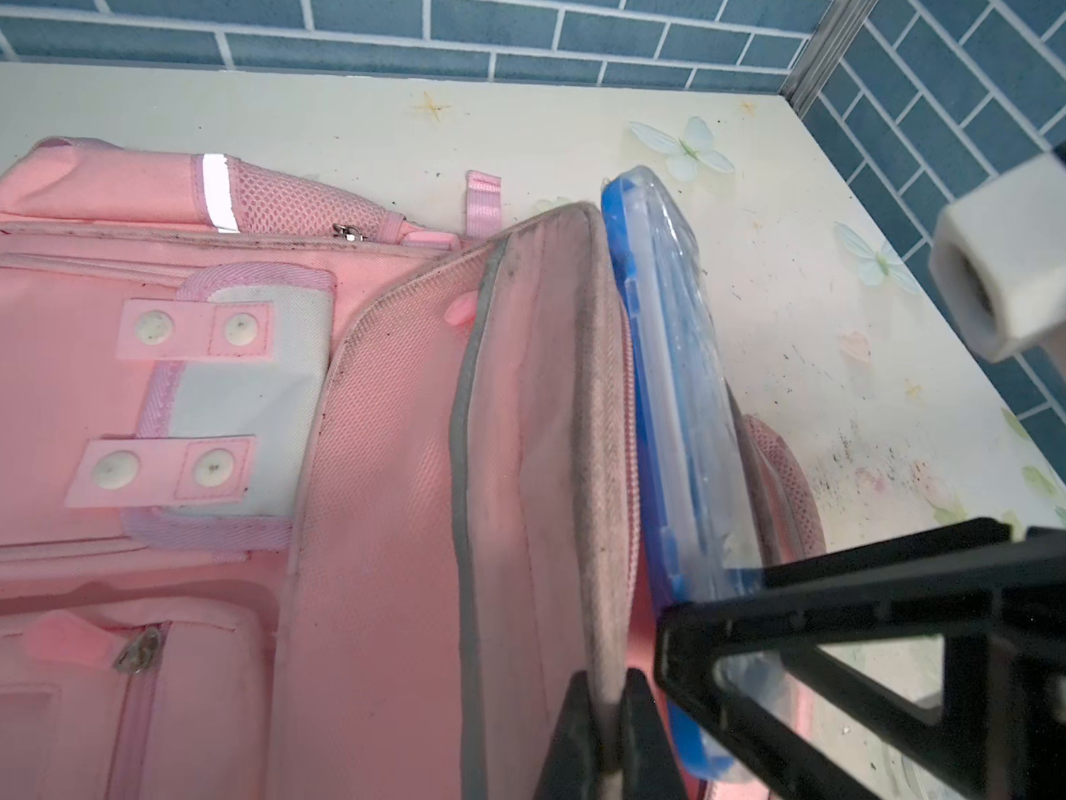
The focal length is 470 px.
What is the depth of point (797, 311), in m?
0.438
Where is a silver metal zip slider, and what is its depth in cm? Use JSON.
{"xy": [140, 653], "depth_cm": 16.4}
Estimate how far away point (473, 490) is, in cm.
16.0
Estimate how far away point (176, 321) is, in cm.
20.7
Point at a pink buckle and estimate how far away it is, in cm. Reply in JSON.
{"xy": [131, 471], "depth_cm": 18.2}
